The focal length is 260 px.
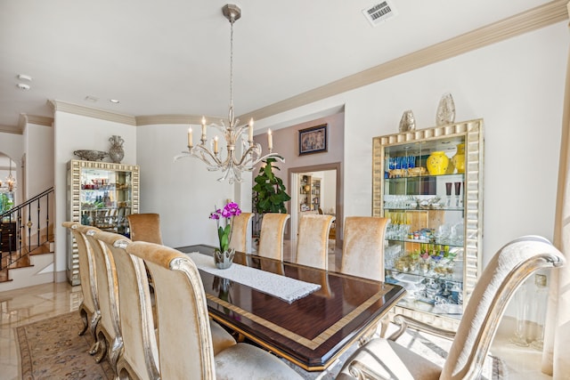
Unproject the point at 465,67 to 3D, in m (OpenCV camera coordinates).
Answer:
(1.73, -1.18, 2.48)

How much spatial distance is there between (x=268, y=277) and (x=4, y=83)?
14.2ft

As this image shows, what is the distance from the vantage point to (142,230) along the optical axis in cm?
316

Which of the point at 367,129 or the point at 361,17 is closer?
the point at 361,17

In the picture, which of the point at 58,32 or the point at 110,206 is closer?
the point at 58,32

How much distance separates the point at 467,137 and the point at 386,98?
1.06m

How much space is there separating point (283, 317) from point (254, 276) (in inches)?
26.5

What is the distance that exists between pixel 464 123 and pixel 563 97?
661 millimetres

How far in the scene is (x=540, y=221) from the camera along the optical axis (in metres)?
2.10

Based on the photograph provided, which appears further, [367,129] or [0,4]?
[367,129]

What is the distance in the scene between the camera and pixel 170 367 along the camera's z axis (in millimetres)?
1064

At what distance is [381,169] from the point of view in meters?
2.80

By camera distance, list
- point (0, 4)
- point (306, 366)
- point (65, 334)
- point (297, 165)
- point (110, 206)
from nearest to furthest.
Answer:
point (306, 366) < point (0, 4) < point (65, 334) < point (110, 206) < point (297, 165)

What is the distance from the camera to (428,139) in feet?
8.05

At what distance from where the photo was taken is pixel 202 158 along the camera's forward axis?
8.35 ft

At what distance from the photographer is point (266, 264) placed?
7.43ft

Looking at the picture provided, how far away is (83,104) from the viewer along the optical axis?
4141mm

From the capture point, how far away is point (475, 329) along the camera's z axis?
0.90m

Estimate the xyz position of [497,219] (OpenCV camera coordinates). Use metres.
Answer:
(1.88, 0.26, 2.29)

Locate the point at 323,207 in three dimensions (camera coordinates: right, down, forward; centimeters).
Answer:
(137, 63, 916)

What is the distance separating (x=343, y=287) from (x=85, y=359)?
2157mm

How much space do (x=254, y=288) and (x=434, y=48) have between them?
284 centimetres

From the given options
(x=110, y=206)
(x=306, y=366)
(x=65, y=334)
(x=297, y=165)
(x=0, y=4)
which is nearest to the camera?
(x=306, y=366)
